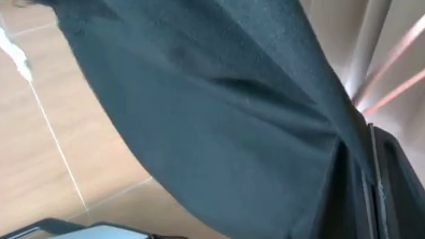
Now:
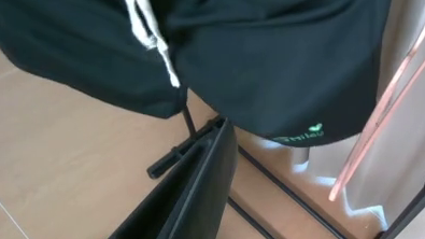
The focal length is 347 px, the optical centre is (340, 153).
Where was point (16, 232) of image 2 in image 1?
[59, 159]
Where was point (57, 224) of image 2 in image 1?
[95, 160]
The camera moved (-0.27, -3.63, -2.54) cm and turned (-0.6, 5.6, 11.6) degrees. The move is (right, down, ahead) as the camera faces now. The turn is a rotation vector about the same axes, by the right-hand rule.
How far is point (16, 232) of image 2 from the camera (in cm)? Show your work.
In image 1: (59, 159)
Lens distortion: too large to triangulate
Depth by eye ≈ 102.6 cm
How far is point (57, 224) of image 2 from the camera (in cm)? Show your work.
In image 1: (95, 160)
Lens distortion: too large to triangulate
Depth by eye ≈ 106.1 cm
